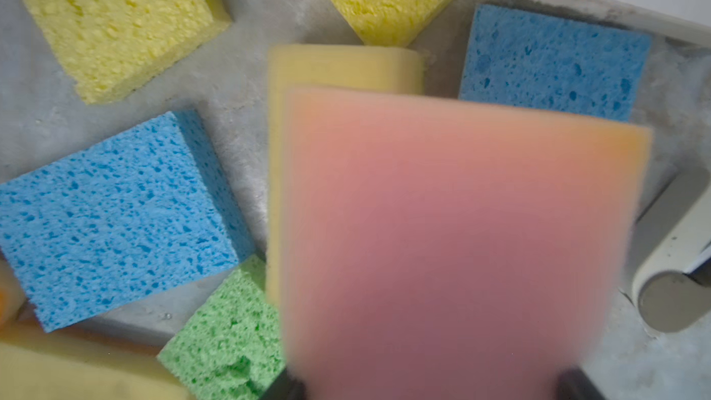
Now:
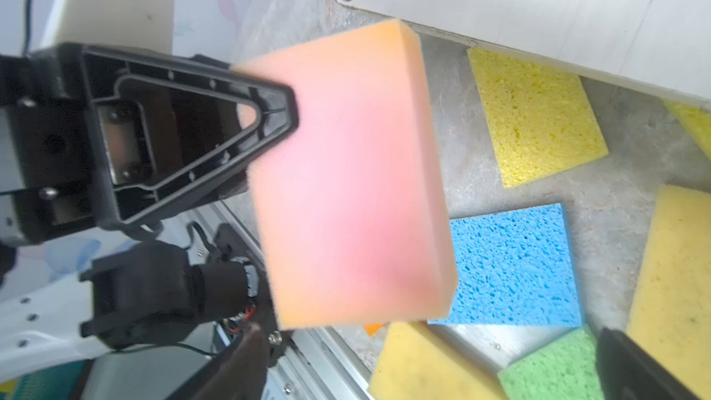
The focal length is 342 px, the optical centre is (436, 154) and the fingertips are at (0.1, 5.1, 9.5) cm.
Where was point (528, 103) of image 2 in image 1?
out of view
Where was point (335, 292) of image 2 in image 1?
out of view
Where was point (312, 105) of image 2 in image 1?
out of view
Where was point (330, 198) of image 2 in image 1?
out of view
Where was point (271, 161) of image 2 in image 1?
out of view
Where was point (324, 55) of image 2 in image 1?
out of view
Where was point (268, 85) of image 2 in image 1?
out of view
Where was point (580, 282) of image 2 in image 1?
[240, 207]
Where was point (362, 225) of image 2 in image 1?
out of view
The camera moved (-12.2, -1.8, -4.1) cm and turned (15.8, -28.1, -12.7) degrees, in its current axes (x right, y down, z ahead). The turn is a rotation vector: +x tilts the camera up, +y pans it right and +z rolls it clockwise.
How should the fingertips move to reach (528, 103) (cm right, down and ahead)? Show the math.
Same point in image 1: out of view, so can't triangulate
Depth by eye: about 26.8 cm
Right of the camera: about 7.2 cm
Down from the camera: about -3.8 cm
Offset = (right, down, depth) - fingertips = (7.2, -3.8, 26.8) - (0.1, 5.1, 9.5) = (7.1, -8.9, 17.3) cm
Would the fingertips close on that exact spot? no
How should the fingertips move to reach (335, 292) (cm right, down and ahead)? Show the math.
Same point in image 1: out of view, so can't triangulate
Depth by eye: about 13.0 cm
Right of the camera: about -3.8 cm
Down from the camera: about 4.9 cm
Offset = (right, down, depth) - fingertips = (-3.8, 4.9, 13.0) - (0.1, 5.1, 9.5) = (-3.9, -0.2, 3.5) cm
Would the fingertips close on that exact spot? no
